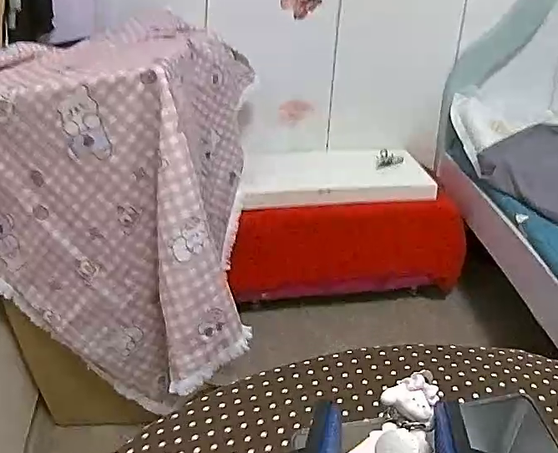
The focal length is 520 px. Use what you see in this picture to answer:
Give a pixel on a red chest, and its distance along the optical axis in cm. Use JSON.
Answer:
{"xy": [344, 249], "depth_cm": 145.0}

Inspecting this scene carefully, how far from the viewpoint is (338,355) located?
1.311 feet

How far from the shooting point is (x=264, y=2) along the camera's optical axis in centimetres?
143.9

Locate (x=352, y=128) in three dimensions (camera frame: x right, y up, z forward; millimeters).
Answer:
(229, 323, 1653)

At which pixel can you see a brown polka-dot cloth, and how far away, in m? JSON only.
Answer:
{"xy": [219, 441], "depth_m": 0.329}

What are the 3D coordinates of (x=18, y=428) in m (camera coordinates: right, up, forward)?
(-0.628, -0.433, 1.026)

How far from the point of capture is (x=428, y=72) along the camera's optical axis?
1571mm

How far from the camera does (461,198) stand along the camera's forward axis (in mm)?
1527

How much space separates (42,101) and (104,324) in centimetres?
44.4

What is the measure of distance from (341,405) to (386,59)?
4.560ft

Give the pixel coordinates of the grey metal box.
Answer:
[518, 441]

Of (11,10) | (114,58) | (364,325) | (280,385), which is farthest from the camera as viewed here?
(364,325)

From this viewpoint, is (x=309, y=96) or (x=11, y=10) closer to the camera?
(x=11, y=10)

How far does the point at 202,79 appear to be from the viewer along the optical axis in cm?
115.6

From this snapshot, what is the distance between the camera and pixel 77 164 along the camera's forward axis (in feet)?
2.833

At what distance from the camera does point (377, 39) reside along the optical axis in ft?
4.971

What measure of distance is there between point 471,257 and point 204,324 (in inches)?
41.53

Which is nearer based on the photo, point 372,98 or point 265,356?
point 265,356

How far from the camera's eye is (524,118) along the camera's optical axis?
1.541m

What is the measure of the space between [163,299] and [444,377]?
0.634 m
